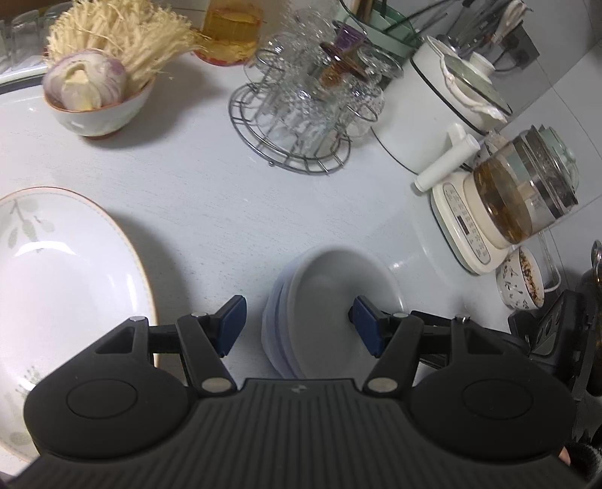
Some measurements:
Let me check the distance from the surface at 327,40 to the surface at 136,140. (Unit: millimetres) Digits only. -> 228
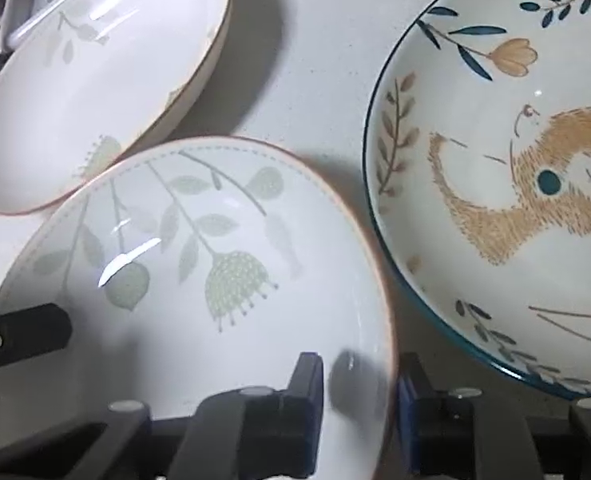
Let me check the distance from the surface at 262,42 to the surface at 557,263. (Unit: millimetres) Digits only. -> 189
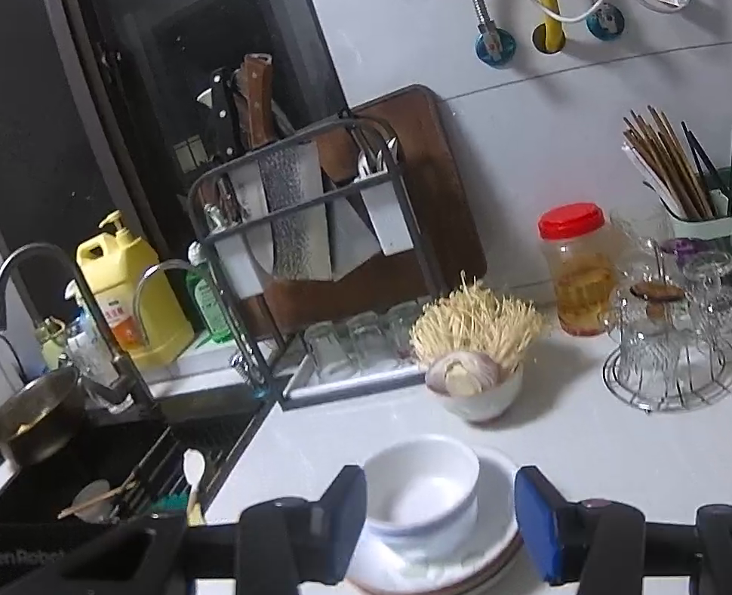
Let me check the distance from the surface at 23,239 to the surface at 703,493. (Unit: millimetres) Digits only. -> 1531
